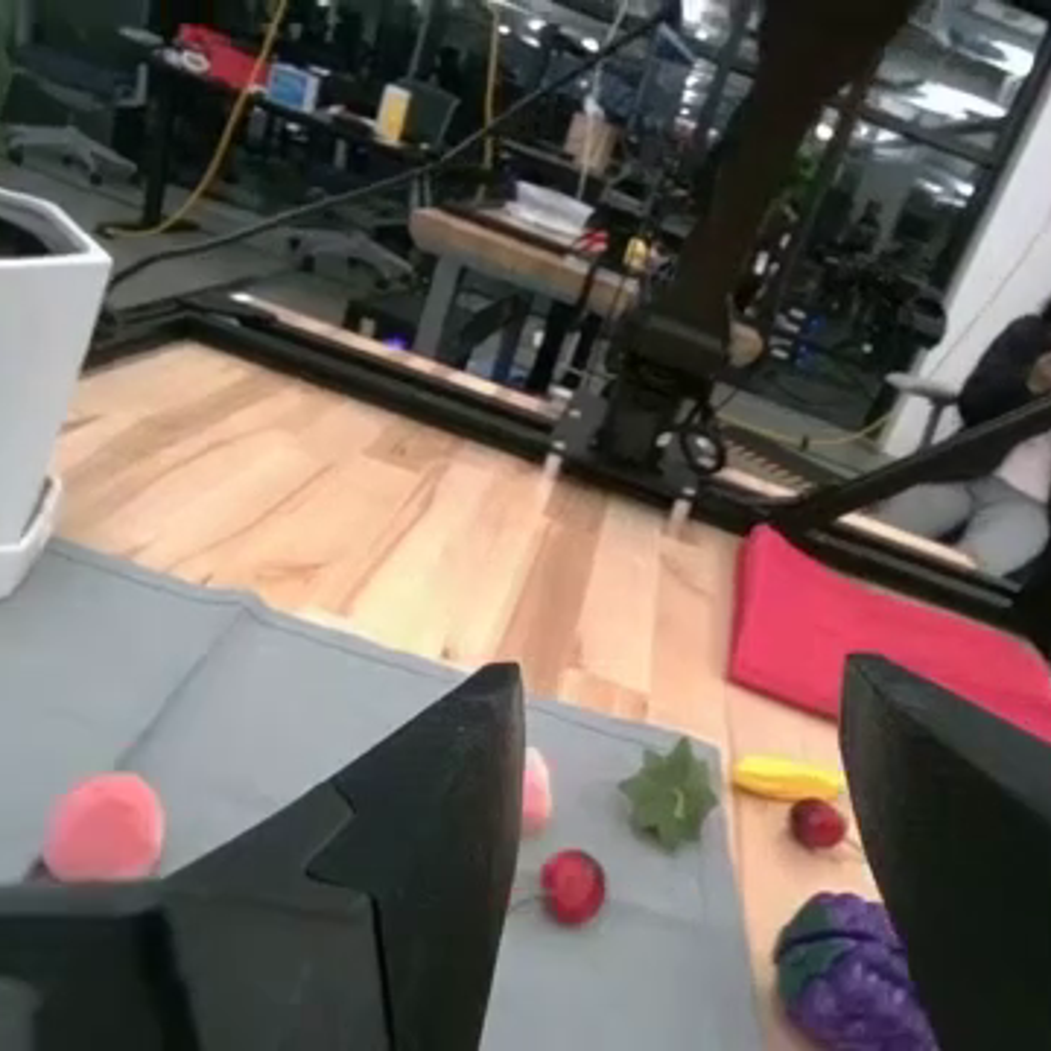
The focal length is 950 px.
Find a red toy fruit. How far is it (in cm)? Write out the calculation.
Location: (570, 871)
Edges: (573, 851), (573, 924)
Apparent size = 924 − 851 = 73 px
True size ≈ 2.4 cm
Depth = focal length × true size / apparent size = 950 × 2.4 / 73 = 31.2 cm
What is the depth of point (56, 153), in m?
4.603
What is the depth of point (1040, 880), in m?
0.066
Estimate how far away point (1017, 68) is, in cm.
393.5
